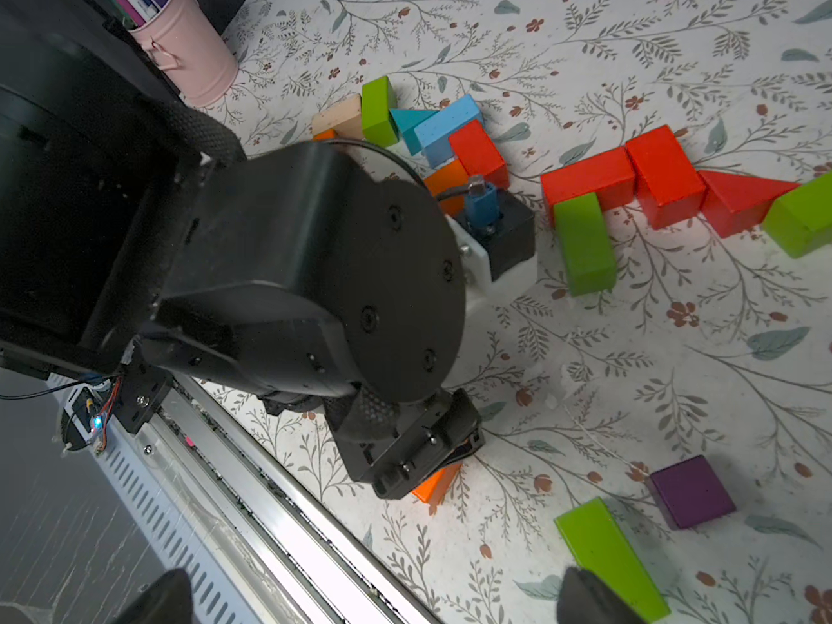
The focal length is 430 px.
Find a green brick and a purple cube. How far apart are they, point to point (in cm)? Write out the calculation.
Green brick: pixel (377, 91), depth ≈ 44.6 cm
Purple cube: pixel (691, 496), depth ≈ 23.3 cm
Offset in the image plane ≈ 36.4 cm
Depth offset = 44.6 - 23.3 = 21.3 cm
Straight-line distance = √(offset in the image plane² + depth offset²) = √(36.4² + 21.3²) = 42.2 cm
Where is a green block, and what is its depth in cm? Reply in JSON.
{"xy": [820, 212], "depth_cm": 25.3}
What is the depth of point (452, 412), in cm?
22.3
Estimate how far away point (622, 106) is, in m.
0.36
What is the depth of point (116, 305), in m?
0.14
